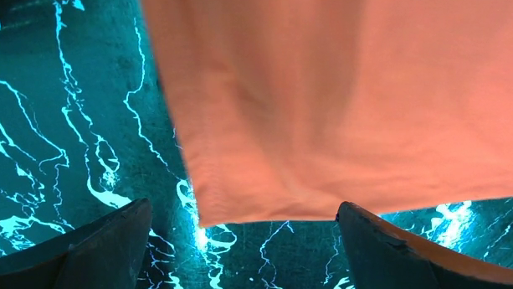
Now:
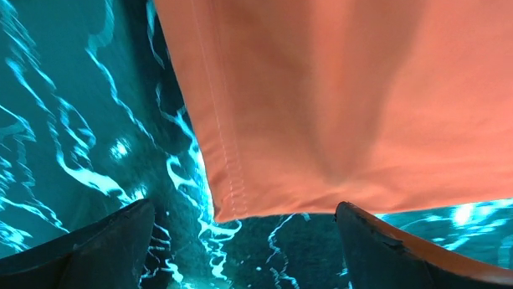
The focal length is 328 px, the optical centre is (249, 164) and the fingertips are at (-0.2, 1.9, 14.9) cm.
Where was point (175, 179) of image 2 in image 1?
[182, 199]
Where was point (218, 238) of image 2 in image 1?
[216, 250]
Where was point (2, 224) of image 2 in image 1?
[26, 241]
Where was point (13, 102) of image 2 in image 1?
[57, 136]
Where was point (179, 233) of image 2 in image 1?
[182, 246]
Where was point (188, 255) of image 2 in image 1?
[189, 268]
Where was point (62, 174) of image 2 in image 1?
[88, 196]
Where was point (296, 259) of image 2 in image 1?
[284, 269]
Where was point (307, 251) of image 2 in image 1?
[293, 262]
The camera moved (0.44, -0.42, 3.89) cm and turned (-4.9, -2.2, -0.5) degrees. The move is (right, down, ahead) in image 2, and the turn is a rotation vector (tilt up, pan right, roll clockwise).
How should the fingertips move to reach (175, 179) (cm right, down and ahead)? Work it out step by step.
Same point in image 1: (182, 199)
Lens distortion: small
Without the rotation = (182, 199) rotated by (4.9, 2.2, 0.5) degrees = (195, 170)
Parallax in x = 195 - 175 = 20 px
Pixels from centre = 195 - 249 = -54 px
Depth = (focal length × move right - pixels from centre × move ahead) / parallax = (328 × 0.44 - (-54) × 3.89) / 20 = (144.32 - (-210.06)) / 20 = 354.38 / 20 = 17.7 cm
Right of the camera = (x - centre x) × depth / focal length = (175 - 249) × 17.7 / 328 = -4.0 cm
Down from the camera = (y - centre y) × depth / focal length = (179 - 164) × 17.7 / 328 = 0.8 cm
Offset = (right, down, depth) - fingertips = (-4.0, 0.8, 17.7) - (-0.2, 1.9, 14.9) = (-3.8, -1.1, 2.8) cm
Would closing now pinch that exact spot? no
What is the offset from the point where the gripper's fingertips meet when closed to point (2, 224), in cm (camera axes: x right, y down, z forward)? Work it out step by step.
Same point in image 1: (26, 241)
Lens distortion: small
Without the rotation = (26, 241) rotated by (4.9, 2.2, 0.5) degrees = (47, 209)
Parallax in x = 47 - 2 = 45 px
Pixels from centre = 47 - 249 = -202 px
Depth = (focal length × move right - pixels from centre × move ahead) / parallax = (328 × 0.44 - (-202) × 3.89) / 45 = (144.32 - (-785.78)) / 45 = 930.1 / 45 = 20.7 cm
Right of the camera ≈ -15.9 cm
Down from the camera ≈ 3.8 cm
Offset = (right, down, depth) - fingertips = (-15.9, 3.8, 20.7) - (-0.2, 1.9, 14.9) = (-15.7, 1.9, 5.8) cm
Would closing now pinch that exact spot? no
